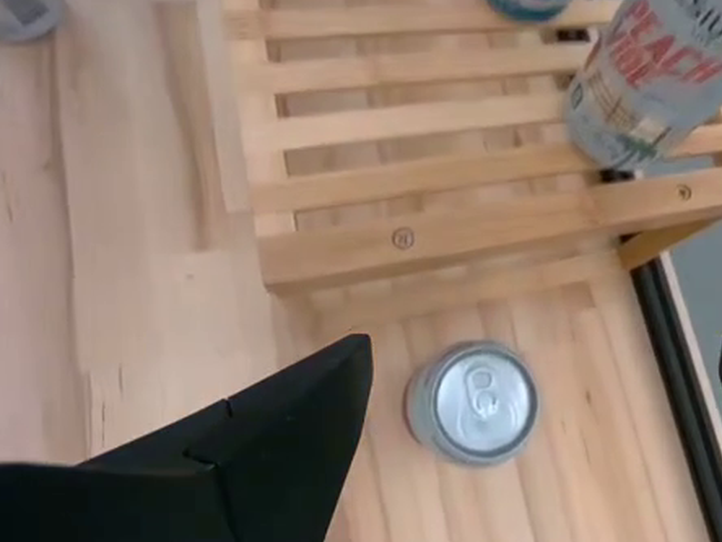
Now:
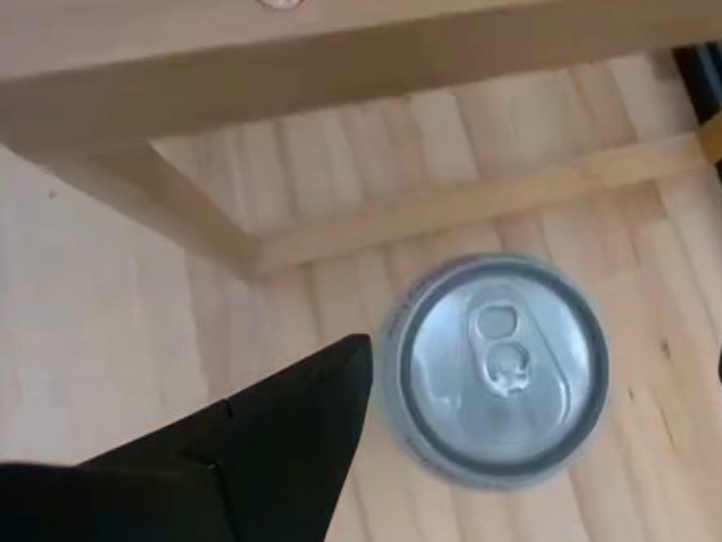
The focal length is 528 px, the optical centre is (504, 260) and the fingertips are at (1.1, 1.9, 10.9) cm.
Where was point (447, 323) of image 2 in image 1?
[459, 379]
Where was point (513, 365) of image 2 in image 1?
[489, 402]
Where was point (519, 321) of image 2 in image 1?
[492, 380]
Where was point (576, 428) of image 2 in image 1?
[519, 436]
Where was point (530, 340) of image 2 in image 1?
[498, 390]
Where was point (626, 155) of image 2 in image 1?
[569, 264]
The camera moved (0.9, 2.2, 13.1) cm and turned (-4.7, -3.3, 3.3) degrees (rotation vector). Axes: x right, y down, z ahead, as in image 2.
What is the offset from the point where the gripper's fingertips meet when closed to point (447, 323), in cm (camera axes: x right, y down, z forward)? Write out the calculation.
Match in image 1: (459, 379)
Lens distortion: small
With the camera's turn undone = (459, 379) rotated by (4.7, 3.3, -3.3) degrees = (496, 335)
Disparity in x = 496 − 447 = 49 px
Pixels from centre = 496 − 504 = -8 px
Depth = (focal length × move right − pixels from centre × move ahead) ÷ disparity = (528 × 0.9 − (-8) × 13.1) ÷ 49 = (475.2 − (-104.8)) ÷ 49 = 580 ÷ 49 = 11.8 cm
Right of the camera = (x − centre x) × depth ÷ focal length = (447 − 504) × 11.8 ÷ 528 = -1.3 cm
Down from the camera = (y − centre y) × depth ÷ focal length = (323 − 260) × 11.8 ÷ 528 = 1.4 cm
From the fingertips = (right, down, depth) − fingertips = (-1.3, 1.4, 11.8) − (1.1, 1.9, 10.9) = (-2.4, -0.5, 0.9) cm
Between the fingers? maybe
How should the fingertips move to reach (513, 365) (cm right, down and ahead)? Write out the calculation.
Match in image 1: (489, 402)
Lens distortion: small, but there's too little parallax to triangulate reliably
Depth by eye ≈ 12.9 cm
Right of the camera = (x − centre x) × depth ÷ focal length = (513 − 504) × 12.9 ÷ 528 = 0.2 cm
Down from the camera = (y − centre y) × depth ÷ focal length = (365 − 260) × 12.9 ÷ 528 = 2.6 cm
From the fingertips = (right, down, depth) − fingertips = (0.2, 2.6, 12.9) − (1.1, 1.9, 10.9) = (-0.9, 0.7, 2.0) cm
Between the fingers? no
